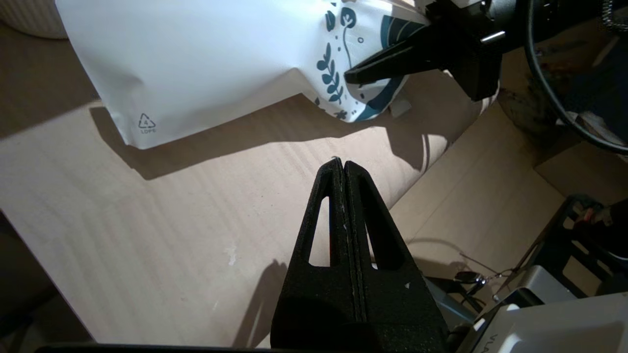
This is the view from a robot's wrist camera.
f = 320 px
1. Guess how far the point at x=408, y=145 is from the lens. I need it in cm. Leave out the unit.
30.2
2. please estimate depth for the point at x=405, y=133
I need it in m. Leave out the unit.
0.306
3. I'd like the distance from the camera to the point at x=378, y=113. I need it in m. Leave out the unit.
0.285
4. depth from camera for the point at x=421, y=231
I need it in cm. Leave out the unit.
112.0
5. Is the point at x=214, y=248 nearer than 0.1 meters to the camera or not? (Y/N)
N.
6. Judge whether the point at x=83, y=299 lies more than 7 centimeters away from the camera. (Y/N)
Y.
